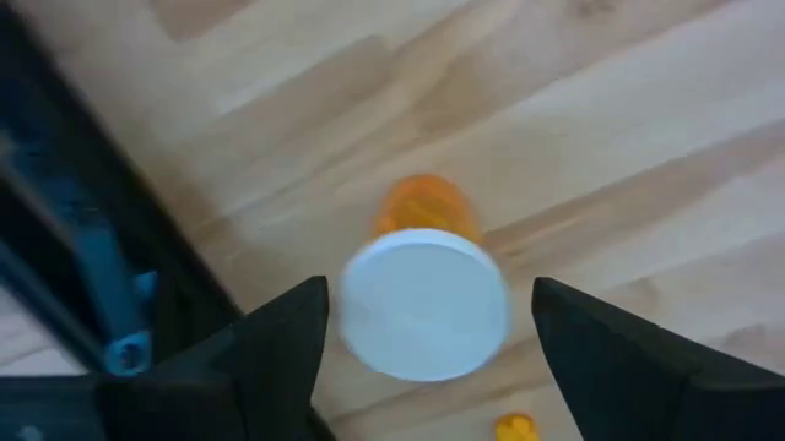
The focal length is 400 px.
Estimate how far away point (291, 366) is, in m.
0.08
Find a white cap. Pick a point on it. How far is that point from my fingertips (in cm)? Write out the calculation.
Where the fingertips would meet: pixel (432, 293), depth: about 11.0 cm
White cap: pixel (423, 308), depth: about 10.6 cm
Ahead = object depth - fingertip depth = 10.6 - 11.0 = -0.4 cm
Right of the fingertips: about -0.3 cm
Down from the fingertips: about 0.3 cm
Straight-line distance = sqrt(ahead^2 + right^2 + down^2) = sqrt((-0.4)^2 + (-0.3)^2 + 0.3^2) = 0.6 cm
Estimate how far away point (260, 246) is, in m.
0.17
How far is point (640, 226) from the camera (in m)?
0.16
